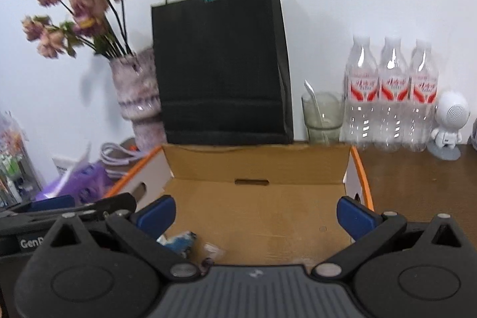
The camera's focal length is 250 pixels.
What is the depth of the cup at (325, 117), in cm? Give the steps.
Physical size ≈ 7.8 cm
Opposite edges: (304, 119), (343, 116)
Apparent size = √((343 − 304)² + (119 − 116)²) = 39 px
Depth = focal length × physical size / apparent size = 250 × 7.8 / 39 = 50.0 cm
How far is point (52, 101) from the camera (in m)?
0.78
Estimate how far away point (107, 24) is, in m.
0.39
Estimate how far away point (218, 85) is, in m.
0.43
